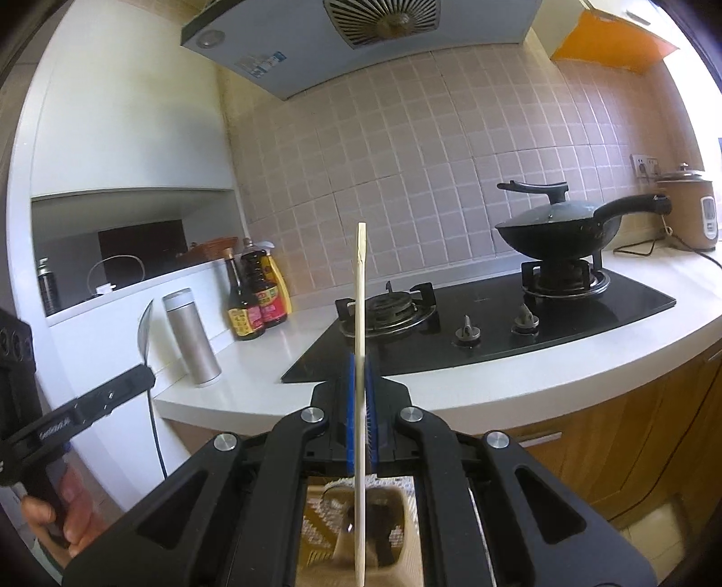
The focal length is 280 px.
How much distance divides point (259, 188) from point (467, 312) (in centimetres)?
79.7

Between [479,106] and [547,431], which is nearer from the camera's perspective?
[547,431]

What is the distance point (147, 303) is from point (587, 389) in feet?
2.715

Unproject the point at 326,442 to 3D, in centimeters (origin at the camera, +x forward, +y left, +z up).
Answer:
(7.2, 1.0, -4.3)

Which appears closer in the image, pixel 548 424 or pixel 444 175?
pixel 548 424

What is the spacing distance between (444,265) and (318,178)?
48.6 cm

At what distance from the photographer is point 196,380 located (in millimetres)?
489

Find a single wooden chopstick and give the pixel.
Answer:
(359, 294)

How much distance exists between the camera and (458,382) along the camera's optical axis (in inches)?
12.62

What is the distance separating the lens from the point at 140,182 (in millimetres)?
509

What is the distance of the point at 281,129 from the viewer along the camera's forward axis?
32.20 inches

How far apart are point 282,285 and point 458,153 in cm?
70.5

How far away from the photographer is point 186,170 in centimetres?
67.4

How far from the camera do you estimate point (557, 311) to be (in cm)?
39.4

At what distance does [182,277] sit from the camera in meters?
0.637

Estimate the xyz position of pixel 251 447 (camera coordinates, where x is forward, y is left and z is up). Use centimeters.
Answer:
(6.8, 3.2, -4.5)

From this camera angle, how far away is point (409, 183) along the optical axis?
0.777 m

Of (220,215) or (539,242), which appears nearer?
(539,242)
